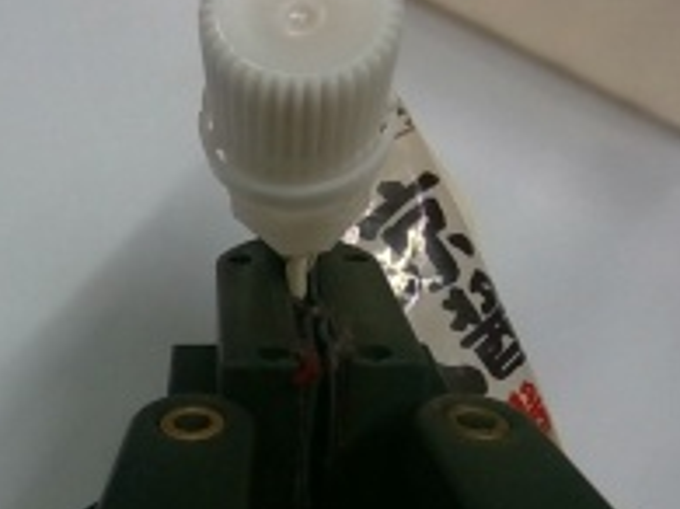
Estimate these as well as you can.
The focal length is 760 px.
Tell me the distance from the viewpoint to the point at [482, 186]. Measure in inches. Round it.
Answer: about 9in
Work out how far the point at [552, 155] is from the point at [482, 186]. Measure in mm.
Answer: about 24mm
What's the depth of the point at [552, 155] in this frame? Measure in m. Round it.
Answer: about 0.23m
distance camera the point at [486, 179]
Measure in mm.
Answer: about 220mm
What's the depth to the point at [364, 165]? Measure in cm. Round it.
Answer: about 9cm
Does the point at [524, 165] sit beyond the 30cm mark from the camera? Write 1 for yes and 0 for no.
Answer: 0
